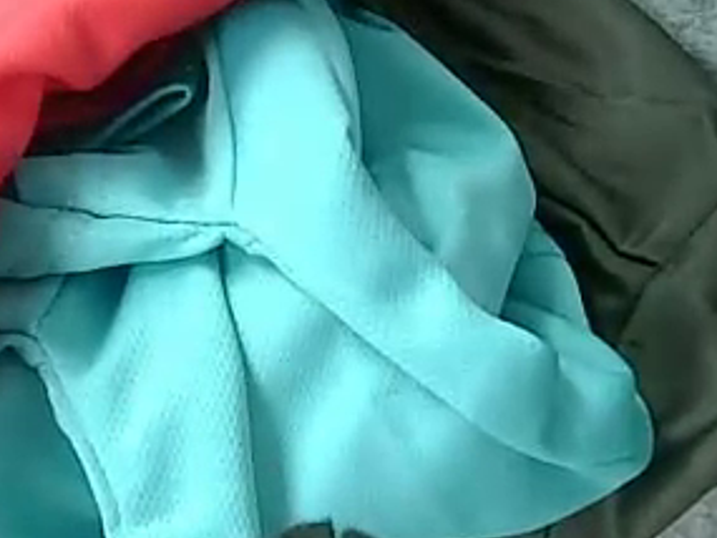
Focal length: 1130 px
Query: How far is the point at (x=272, y=199) from where the picture was taken? [millimetres] Answer in JSON.
Result: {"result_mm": 197}
Query: How far is the point at (x=119, y=431) from where the picture was taken? [millimetres] Answer in JSON.
Result: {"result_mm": 193}
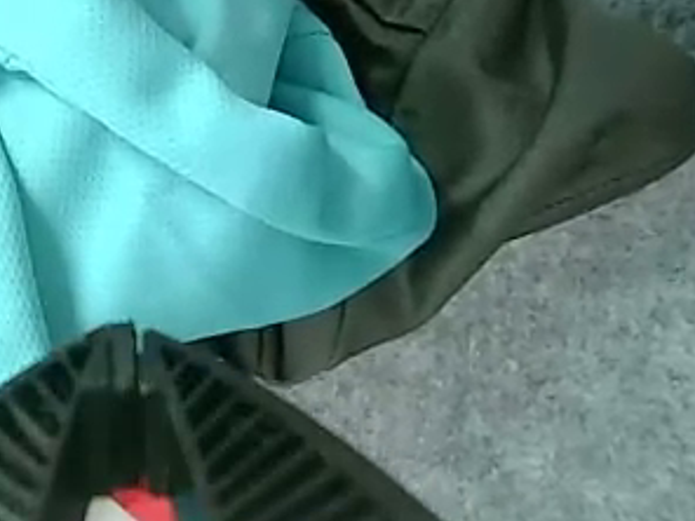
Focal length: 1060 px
Query: How far is the point at (x=123, y=29) from where the picture was taken? [millimetres] Answer in JSON.
Result: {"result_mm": 172}
Query: How far is the point at (x=632, y=113) from where the picture was taken? [millimetres] Answer in JSON.
Result: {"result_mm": 225}
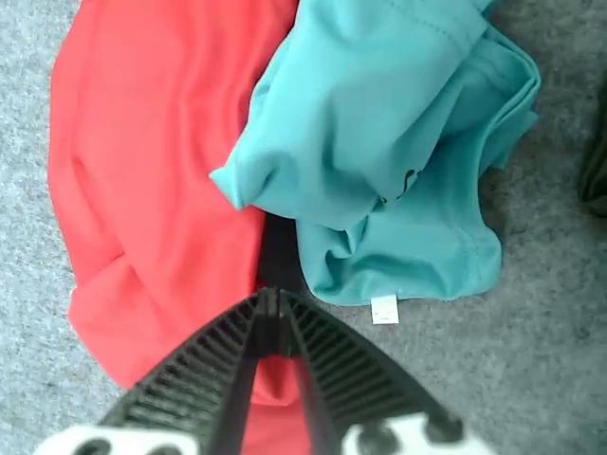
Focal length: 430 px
Query: How far is the point at (x=44, y=406) from where the picture was taken? [millimetres] Answer in JSON.
Result: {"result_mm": 291}
Query: How far is the point at (x=347, y=129) from where the picture was taken? [millimetres] Answer in JSON.
Result: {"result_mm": 135}
